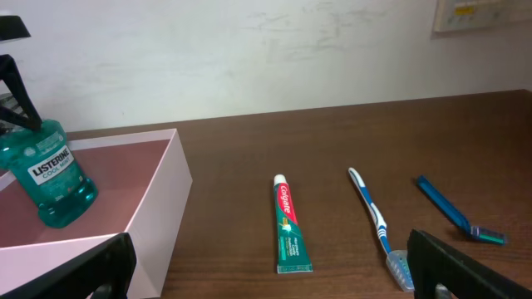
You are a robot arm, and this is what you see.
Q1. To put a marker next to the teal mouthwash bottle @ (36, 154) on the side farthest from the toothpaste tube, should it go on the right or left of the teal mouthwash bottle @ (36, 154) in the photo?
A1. left

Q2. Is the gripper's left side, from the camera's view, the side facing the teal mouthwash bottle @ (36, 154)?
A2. yes

